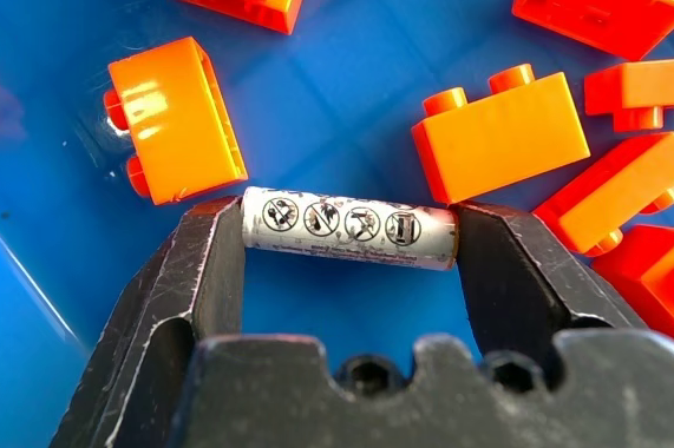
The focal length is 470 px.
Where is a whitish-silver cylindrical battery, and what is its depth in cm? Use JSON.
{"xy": [287, 222], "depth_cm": 10.2}
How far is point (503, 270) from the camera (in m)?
0.080
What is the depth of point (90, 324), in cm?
11.5
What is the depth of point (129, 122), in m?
0.100
